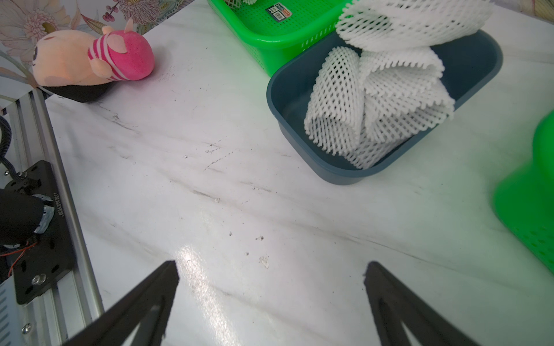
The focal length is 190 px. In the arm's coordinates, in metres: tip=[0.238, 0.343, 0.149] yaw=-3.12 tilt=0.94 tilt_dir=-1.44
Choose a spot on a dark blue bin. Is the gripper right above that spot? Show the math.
Dark blue bin: at (470, 55)
Where the gripper would land: (289, 274)
Offset right in the picture ≈ 0.226 m
Offset up in the picture ≈ 0.217 m
Picture right, in the arm's axes = (cos(yaw), sin(yaw)) = (cos(-3.12), sin(-3.12)) = (-1.000, -0.022)
Picture up, in the arm's axes = (-sin(yaw), cos(yaw)) = (0.022, -1.000)
Move = offset right × picture right + offset up × picture up = 0.226 × (-1.000, -0.022) + 0.217 × (0.022, -1.000) = (-0.221, -0.222) m
New position = tip + move = (0.238, 0.343) + (-0.221, -0.222) = (0.017, 0.121) m
Length of the move = √((-0.221)² + (-0.222)²) = 0.313 m
Lined up (within 0.02 m)? 0.313 ≥ 0.02, so no
